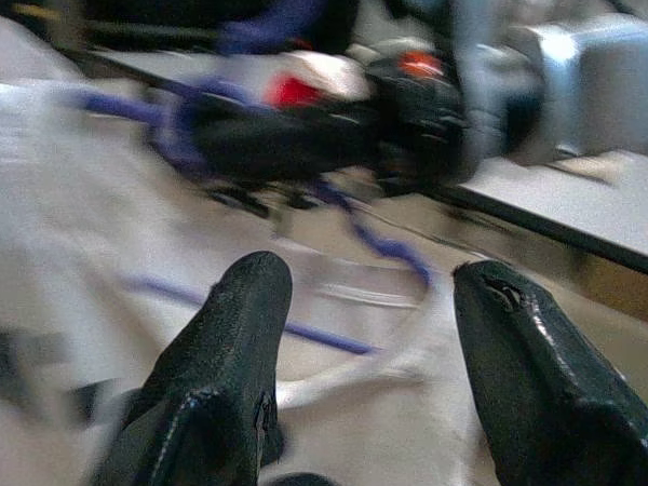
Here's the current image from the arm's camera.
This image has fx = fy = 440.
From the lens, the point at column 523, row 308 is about 73mm away.
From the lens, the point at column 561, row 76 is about 181mm away.
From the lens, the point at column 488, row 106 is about 170mm away.
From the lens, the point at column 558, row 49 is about 179mm away.
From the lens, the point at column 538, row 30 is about 183mm away.
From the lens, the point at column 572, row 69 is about 181mm away.
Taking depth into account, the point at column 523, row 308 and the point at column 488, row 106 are 121mm apart.
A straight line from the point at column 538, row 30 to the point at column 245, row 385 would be 191mm long.
